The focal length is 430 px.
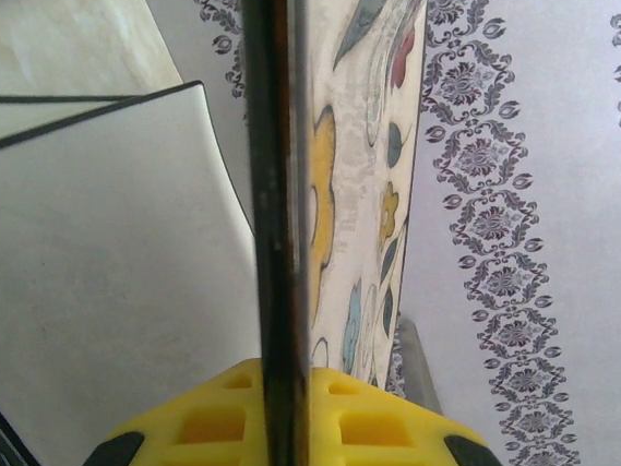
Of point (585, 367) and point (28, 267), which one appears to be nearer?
point (28, 267)

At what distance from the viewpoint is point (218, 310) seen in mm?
293

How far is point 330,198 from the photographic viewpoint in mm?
95

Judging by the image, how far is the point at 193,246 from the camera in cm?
28.3

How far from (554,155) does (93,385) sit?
13.73 inches

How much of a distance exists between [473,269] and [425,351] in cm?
10.1

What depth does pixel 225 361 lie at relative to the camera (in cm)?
28.2

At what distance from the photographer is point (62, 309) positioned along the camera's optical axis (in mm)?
168

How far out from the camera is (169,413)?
2.72 inches

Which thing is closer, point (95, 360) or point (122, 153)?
point (95, 360)

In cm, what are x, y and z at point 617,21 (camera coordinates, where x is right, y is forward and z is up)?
(20.9, 29.9, 14.4)

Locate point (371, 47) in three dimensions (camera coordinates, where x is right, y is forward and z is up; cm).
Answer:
(1.6, 11.2, 4.8)

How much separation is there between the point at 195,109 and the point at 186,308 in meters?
0.17

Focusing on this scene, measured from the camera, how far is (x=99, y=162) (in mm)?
214

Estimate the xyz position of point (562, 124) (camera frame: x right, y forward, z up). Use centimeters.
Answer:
(19.0, 33.0, 8.2)

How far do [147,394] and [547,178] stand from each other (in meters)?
0.33

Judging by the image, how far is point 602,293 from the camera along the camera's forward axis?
1.267 ft

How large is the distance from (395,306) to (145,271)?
144mm

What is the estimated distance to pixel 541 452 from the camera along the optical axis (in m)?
0.47

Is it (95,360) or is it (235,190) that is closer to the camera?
(95,360)

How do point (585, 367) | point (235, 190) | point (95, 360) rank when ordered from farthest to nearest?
point (585, 367) → point (235, 190) → point (95, 360)

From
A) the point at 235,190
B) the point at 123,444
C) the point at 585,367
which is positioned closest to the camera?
the point at 123,444

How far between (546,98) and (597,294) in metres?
0.18
